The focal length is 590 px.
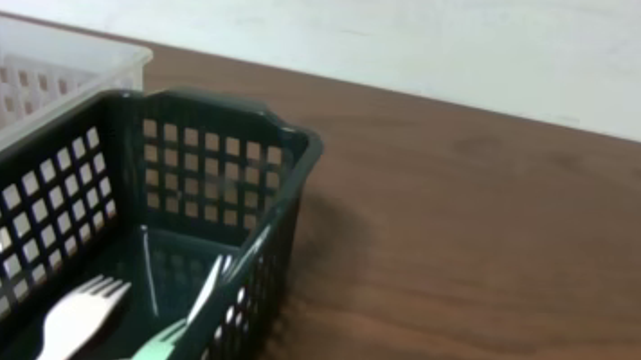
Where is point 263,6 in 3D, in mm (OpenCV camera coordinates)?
(-51, -165, 592)

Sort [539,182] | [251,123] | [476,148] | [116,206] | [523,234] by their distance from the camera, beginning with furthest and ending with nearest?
1. [476,148]
2. [539,182]
3. [523,234]
4. [116,206]
5. [251,123]

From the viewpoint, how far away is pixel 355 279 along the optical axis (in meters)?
0.352

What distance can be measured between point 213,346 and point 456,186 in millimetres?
274

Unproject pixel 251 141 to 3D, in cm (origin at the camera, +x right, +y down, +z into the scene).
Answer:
(-3.6, -2.0, 33.1)

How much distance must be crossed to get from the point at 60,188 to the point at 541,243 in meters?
0.298

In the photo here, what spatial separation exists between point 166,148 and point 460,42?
32.6 cm

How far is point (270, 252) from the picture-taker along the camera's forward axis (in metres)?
0.287

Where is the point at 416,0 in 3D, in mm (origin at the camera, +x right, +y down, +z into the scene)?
(91, -165, 550)

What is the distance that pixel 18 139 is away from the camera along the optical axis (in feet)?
0.945

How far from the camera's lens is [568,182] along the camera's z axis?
1.558 feet

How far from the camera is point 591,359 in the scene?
30.3 centimetres

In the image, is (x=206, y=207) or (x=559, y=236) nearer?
(x=206, y=207)

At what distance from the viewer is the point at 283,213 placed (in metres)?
0.270

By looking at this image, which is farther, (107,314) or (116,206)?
(116,206)

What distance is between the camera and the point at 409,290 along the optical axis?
346 millimetres

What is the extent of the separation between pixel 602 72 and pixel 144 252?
0.438 metres

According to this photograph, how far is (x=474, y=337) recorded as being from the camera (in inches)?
12.40

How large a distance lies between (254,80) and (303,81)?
0.154 ft

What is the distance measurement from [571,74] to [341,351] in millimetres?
389

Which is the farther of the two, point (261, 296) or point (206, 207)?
point (206, 207)

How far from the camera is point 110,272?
0.338 m

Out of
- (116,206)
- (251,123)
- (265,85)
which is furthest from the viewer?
(265,85)
